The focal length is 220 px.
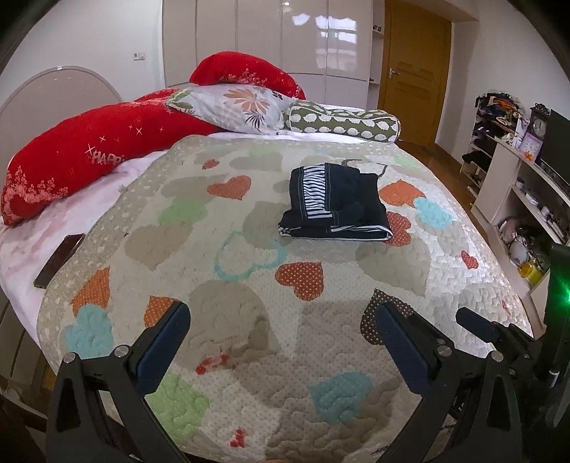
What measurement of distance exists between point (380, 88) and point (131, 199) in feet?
9.468

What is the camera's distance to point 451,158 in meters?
2.036

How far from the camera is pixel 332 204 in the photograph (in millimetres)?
296

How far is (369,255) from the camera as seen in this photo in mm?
289

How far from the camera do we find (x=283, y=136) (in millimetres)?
666

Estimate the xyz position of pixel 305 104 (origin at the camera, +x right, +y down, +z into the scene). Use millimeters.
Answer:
(77, -473, 662)

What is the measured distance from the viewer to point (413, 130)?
233.5 cm

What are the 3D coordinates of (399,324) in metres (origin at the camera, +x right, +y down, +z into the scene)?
(0.050, 0.037, 0.079)

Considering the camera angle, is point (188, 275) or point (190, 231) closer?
point (188, 275)

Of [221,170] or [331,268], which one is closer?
[331,268]

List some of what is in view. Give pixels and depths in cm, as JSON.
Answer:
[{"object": "quilt", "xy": [249, 285], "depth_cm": 25.4}]

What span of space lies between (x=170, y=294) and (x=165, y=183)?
0.316 meters

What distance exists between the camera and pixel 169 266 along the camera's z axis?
0.891 feet

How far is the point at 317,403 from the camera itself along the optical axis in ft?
0.512

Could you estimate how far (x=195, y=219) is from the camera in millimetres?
346

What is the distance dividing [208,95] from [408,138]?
2.834 m

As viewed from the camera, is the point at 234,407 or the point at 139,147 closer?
the point at 234,407

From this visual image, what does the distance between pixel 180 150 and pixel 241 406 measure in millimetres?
644
